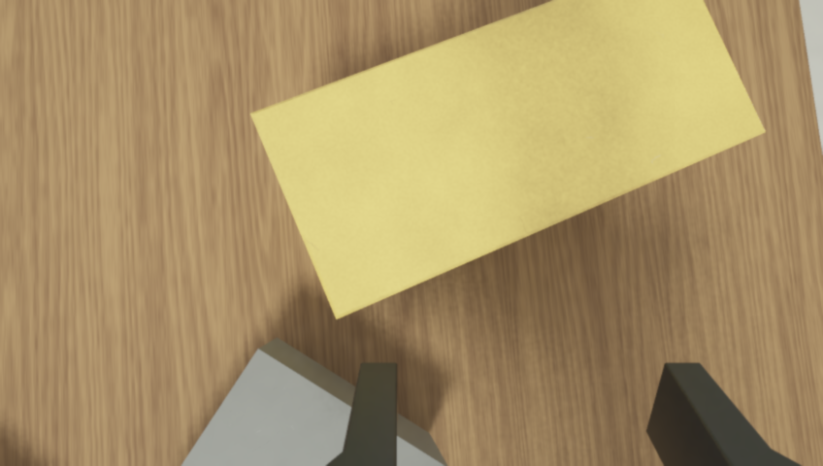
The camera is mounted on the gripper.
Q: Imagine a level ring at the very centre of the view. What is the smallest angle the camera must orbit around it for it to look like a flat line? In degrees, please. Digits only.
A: 81
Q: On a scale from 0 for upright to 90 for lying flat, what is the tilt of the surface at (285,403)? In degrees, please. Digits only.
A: 90
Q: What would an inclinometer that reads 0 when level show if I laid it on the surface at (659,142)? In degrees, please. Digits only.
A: 0
